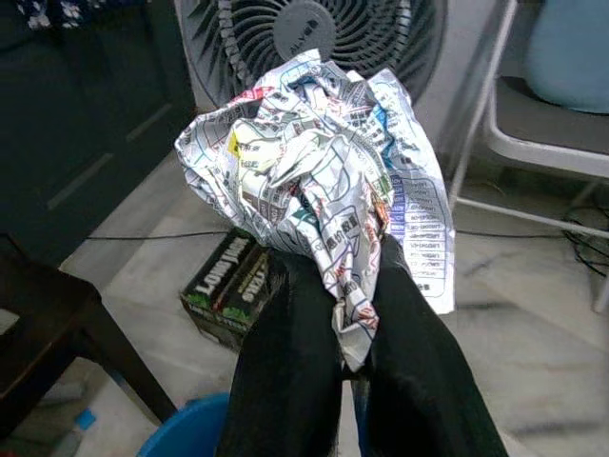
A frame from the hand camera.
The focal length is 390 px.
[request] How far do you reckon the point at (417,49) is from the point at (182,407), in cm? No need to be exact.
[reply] 77
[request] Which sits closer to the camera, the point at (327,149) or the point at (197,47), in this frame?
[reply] point at (327,149)
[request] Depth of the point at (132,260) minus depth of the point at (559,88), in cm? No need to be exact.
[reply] 21
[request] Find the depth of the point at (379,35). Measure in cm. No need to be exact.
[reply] 36
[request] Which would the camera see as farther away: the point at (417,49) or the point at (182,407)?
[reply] point at (182,407)
